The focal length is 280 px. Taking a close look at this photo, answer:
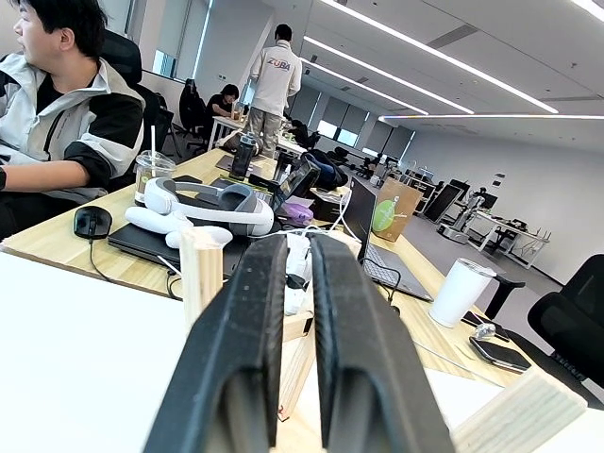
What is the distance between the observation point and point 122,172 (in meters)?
0.879

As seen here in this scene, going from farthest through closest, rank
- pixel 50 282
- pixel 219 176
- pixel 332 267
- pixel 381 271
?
pixel 219 176 > pixel 381 271 > pixel 50 282 > pixel 332 267

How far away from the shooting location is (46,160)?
0.822m

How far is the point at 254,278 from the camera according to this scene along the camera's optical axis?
6.7 cm

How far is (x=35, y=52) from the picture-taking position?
747mm

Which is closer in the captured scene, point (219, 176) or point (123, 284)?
point (123, 284)

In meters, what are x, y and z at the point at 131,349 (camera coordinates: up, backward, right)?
(-0.144, -0.361, -0.214)

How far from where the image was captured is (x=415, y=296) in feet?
2.806

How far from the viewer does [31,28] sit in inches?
28.38

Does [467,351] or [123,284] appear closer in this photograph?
[123,284]

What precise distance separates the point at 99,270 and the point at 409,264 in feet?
3.265

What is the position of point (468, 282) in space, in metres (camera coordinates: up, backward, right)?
(-0.117, -0.715, 0.417)

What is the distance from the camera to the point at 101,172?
81.6cm

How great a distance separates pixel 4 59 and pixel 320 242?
4.035 feet

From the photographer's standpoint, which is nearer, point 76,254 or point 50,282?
point 50,282

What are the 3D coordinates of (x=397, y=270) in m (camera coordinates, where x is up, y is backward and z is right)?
(-0.119, -0.982, 0.331)

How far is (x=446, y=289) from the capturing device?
2.473ft

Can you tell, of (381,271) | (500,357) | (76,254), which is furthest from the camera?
(381,271)

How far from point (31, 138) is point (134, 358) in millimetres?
813

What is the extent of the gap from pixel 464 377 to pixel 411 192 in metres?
0.892

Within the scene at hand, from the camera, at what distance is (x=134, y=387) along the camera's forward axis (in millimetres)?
321

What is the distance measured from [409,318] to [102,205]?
0.796 metres

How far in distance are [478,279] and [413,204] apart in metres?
0.672
